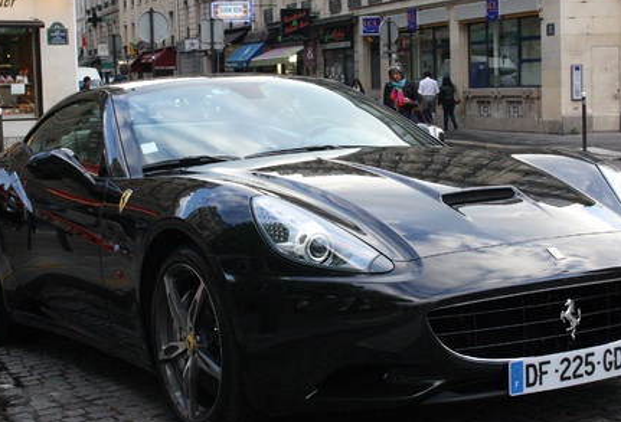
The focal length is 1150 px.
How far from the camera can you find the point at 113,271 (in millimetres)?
4875

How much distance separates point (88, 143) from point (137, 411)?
1374 millimetres

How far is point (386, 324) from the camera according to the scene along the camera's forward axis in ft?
12.4

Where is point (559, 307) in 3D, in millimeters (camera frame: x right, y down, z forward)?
(852, 330, 3948)

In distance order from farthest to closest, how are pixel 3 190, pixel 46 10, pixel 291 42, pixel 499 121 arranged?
pixel 291 42 > pixel 499 121 > pixel 46 10 > pixel 3 190

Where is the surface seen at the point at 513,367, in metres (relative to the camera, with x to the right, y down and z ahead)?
(0.68, 0.52, 3.85)

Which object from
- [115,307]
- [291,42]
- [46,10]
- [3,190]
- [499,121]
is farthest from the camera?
[291,42]

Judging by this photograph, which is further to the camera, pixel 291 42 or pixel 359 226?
pixel 291 42

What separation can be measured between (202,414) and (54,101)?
2531 centimetres

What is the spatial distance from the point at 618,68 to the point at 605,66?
0.33m

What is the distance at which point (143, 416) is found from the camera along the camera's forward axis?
4758mm

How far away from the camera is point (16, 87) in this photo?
2815 cm

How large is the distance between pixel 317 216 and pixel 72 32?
26.0 m

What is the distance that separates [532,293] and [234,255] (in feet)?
3.41

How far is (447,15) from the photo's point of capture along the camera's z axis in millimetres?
36660

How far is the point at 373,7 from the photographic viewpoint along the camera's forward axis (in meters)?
42.3

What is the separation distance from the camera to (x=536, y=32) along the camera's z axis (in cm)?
3175

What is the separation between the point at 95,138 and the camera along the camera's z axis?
5.41 metres

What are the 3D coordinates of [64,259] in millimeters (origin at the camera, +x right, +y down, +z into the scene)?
(-1152, 229, 5376)

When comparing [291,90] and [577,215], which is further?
[291,90]

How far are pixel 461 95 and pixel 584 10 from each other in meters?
6.56

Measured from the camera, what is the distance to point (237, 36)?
56852 mm

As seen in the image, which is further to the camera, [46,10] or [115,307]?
[46,10]
